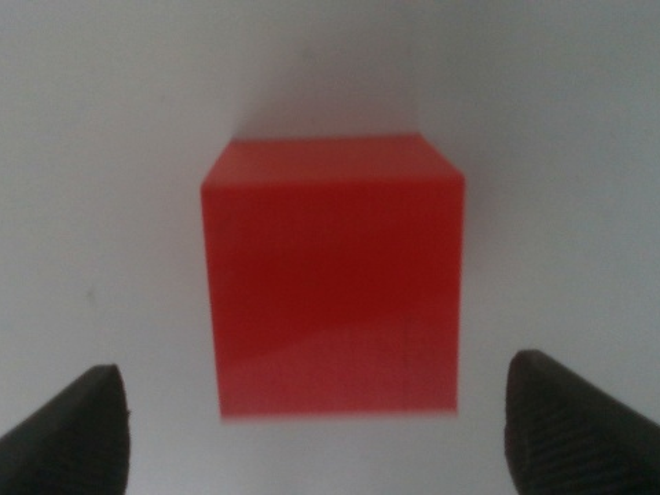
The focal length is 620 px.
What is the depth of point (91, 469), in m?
0.100
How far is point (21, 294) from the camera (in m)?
0.171
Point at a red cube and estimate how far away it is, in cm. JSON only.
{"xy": [332, 212], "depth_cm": 11.5}
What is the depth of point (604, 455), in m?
0.084
